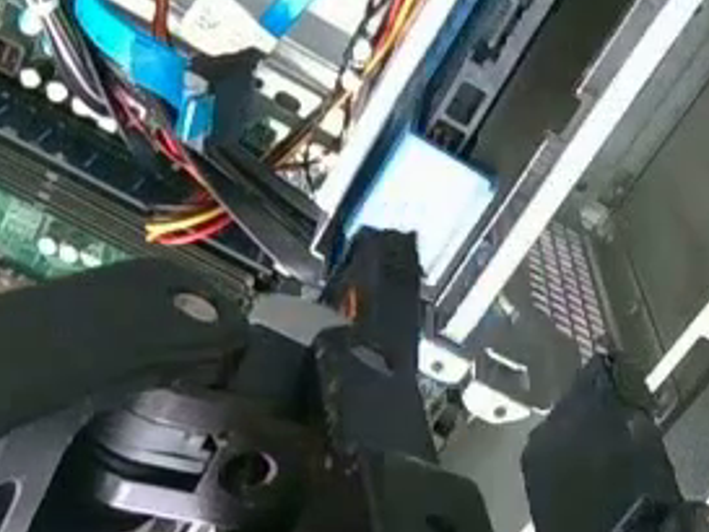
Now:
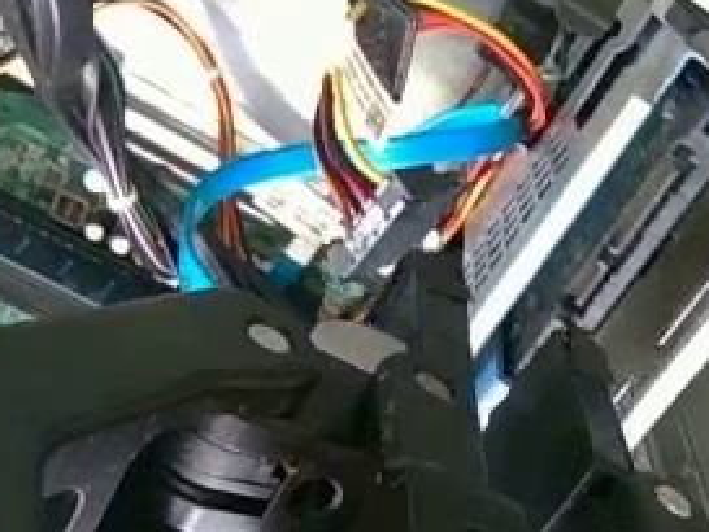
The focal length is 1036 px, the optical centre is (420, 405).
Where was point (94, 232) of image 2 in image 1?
[31, 78]
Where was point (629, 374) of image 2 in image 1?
[547, 130]
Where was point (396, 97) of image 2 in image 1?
out of view
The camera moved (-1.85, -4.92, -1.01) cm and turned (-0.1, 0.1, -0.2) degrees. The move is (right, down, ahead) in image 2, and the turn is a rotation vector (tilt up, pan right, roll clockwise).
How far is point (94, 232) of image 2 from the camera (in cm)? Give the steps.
Match in image 1: (31, 78)
Lens distortion: small
With the camera's turn undone = (31, 78) rotated by (0.1, -0.1, 0.2) degrees = (30, 74)
Parallax in y = 74 - 232 = -158 px
Pixels from centre = 74 - 405 = -331 px
Depth = (focal length * move down - pixels from centre * move ahead) / parallax = (1036 * (-4.92) - (-331) * (-1.01)) / (-158) = (-5097.12 - 334.31) / (-158) = -5431.43 / (-158) = 34.4 cm
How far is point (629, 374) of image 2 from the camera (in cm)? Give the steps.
Match in image 1: (547, 130)
Lens distortion: small
With the camera's turn undone = (547, 130) rotated by (0.1, -0.1, 0.2) degrees = (546, 129)
Parallax in y = 129 - 374 = -245 px
Pixels from centre = 129 - 405 = -276 px
Depth = (focal length * move down - pixels from centre * move ahead) / parallax = (1036 * (-4.92) - (-276) * (-1.01)) / (-245) = (-5097.12 - 278.76) / (-245) = -5375.88 / (-245) = 21.9 cm
